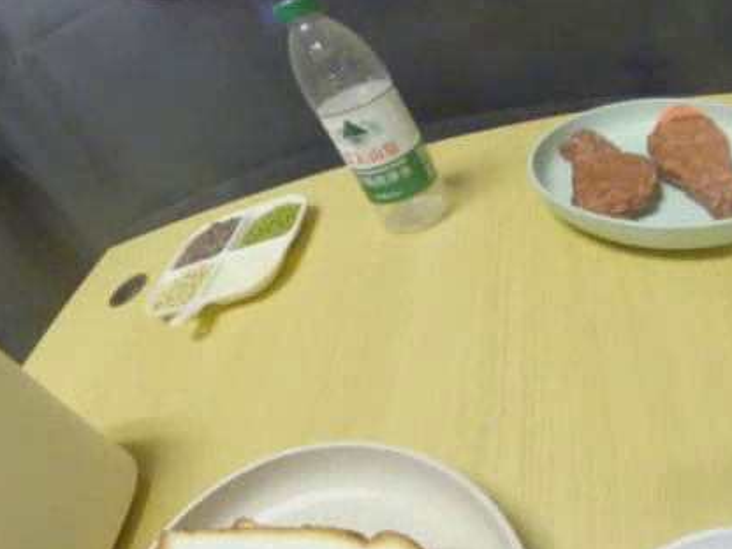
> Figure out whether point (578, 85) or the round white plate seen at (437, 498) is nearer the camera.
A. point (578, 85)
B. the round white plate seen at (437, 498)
B. the round white plate seen at (437, 498)
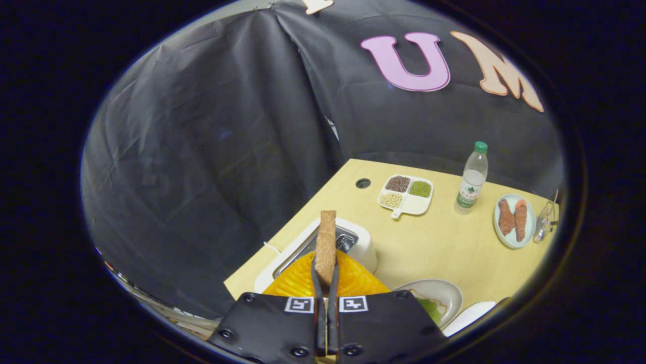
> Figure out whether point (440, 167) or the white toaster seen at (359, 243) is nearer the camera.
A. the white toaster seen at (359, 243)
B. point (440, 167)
A. the white toaster seen at (359, 243)
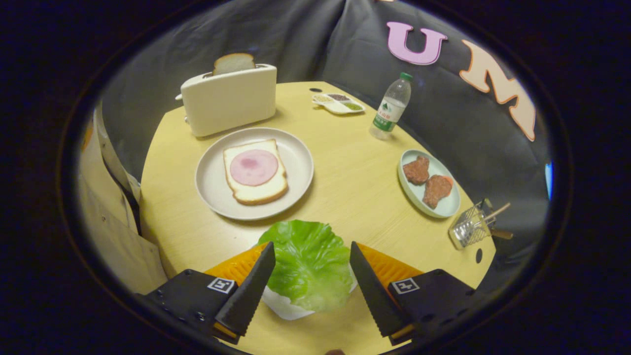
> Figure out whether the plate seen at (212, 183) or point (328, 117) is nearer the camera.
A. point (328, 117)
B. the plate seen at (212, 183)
B. the plate seen at (212, 183)
